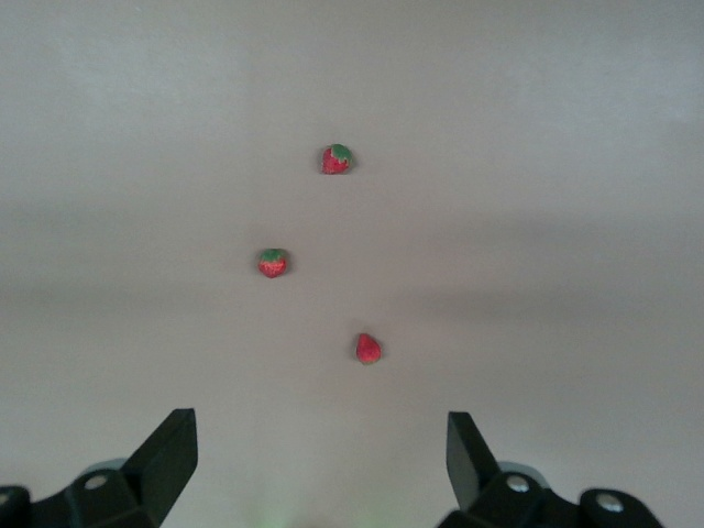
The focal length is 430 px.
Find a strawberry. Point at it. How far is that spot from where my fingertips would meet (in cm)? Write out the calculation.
Where the fingertips would meet: pixel (326, 420), depth ≈ 16.4 cm
Strawberry: pixel (336, 156), depth ≈ 45.7 cm
Ahead = object depth - fingertip depth = 45.7 - 16.4 = 29.3 cm
Right of the fingertips ≈ -0.9 cm
Down from the fingertips ≈ -17.7 cm
Straight-line distance = √(ahead² + right² + down²) = √(29.3² + (-0.9)² + (-17.7)²) = 34.2 cm
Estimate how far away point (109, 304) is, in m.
0.535
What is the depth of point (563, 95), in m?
0.462
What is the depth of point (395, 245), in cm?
51.5
